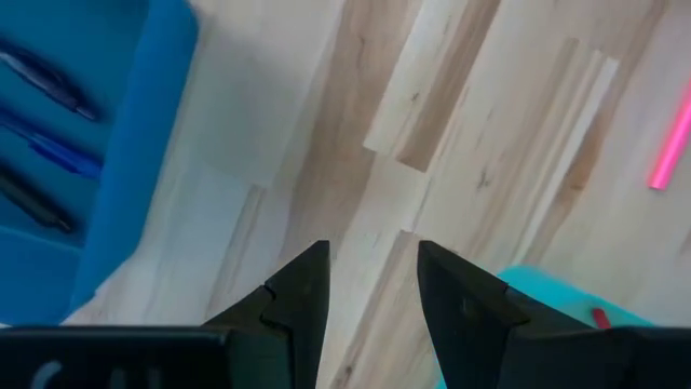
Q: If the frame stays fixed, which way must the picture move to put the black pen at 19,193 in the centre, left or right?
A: right
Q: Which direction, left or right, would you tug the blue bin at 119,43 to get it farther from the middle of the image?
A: left
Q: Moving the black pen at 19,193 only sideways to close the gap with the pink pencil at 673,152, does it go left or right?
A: right
